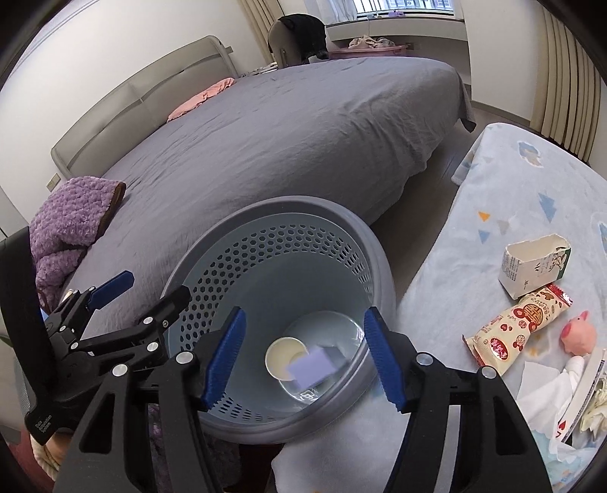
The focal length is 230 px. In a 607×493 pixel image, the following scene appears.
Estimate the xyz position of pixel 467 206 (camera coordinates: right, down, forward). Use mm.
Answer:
(182, -60, 212)

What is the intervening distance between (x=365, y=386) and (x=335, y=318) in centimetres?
29.2

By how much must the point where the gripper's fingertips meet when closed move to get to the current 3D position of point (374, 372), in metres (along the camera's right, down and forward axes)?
(0.047, 0.043, 0.015)

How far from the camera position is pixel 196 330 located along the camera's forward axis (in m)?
0.284

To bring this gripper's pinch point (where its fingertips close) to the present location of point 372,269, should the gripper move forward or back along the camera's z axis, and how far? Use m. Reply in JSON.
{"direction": "forward", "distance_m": 0.049}

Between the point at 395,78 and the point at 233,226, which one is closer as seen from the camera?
the point at 233,226

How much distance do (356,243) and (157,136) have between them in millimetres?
1648

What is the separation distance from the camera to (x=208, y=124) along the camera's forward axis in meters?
0.678

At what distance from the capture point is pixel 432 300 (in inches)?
6.78

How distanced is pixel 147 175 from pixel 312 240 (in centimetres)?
62.1

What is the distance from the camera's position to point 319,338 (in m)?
0.420

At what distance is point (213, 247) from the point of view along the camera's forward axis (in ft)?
0.992

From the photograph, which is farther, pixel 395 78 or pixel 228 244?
pixel 395 78

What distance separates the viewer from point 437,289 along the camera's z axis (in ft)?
0.577

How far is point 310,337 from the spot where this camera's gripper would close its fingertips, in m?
0.320

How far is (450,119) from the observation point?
655 millimetres

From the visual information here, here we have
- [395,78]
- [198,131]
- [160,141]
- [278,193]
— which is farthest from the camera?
[160,141]

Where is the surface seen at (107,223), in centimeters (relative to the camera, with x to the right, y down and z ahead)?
(-55.5, -9.9, 47.2)

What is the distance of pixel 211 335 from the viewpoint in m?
0.091

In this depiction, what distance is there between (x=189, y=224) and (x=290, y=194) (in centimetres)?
16.8

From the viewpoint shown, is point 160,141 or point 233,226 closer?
point 233,226

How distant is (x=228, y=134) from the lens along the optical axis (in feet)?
1.598

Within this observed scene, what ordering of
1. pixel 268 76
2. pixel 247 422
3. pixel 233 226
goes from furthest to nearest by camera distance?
pixel 268 76, pixel 233 226, pixel 247 422

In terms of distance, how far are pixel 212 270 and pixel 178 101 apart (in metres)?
2.094

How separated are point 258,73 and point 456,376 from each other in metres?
2.431

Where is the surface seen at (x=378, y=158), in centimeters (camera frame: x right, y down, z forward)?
(16.1, -22.2, 46.2)

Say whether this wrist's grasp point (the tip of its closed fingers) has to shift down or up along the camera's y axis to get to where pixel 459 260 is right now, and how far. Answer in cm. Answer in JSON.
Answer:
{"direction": "up", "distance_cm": 3.5}
